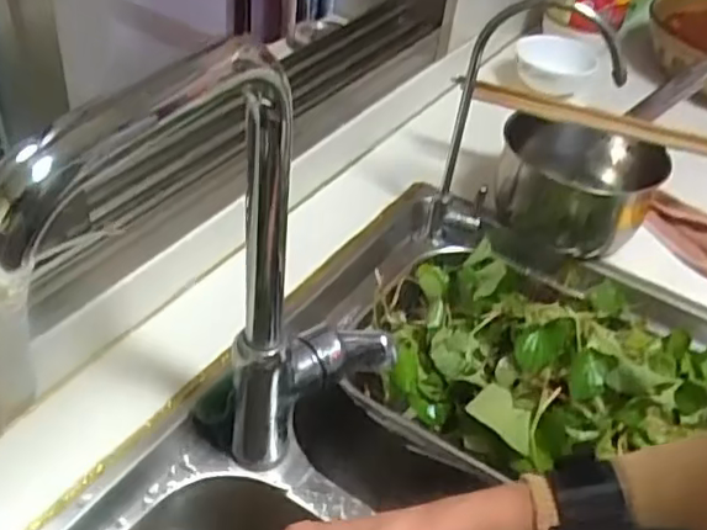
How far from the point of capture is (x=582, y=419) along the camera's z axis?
586mm

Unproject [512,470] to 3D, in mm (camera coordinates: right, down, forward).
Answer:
(123, 160, 572)

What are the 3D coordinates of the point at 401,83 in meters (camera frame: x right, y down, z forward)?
(0.055, -0.206, 0.857)

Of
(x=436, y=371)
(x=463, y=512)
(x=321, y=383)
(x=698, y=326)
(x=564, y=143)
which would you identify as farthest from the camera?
(x=564, y=143)

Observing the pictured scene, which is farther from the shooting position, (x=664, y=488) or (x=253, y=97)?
(x=664, y=488)

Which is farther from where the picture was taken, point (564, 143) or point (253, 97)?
point (564, 143)

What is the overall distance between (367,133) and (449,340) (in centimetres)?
29.5

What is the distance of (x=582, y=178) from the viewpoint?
0.799 m

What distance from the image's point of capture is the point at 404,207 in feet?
2.618

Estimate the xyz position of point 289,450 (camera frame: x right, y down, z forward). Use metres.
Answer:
(-0.049, 0.143, 0.566)

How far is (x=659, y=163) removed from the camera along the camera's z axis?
80.2 centimetres

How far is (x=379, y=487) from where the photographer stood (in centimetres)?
78.4

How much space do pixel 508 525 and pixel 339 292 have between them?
0.339 meters

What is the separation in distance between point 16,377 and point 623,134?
665mm

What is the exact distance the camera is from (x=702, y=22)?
111.4cm

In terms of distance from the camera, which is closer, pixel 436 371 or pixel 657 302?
pixel 436 371

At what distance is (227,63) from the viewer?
1.119 feet

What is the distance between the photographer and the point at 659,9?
1.144 metres

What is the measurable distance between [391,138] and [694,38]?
1.721ft

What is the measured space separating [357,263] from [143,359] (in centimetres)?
24.0

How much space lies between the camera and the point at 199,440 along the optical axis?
1.860 ft

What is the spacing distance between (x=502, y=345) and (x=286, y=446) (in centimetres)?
22.8

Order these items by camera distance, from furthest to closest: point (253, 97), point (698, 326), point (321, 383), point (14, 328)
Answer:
point (698, 326)
point (321, 383)
point (253, 97)
point (14, 328)
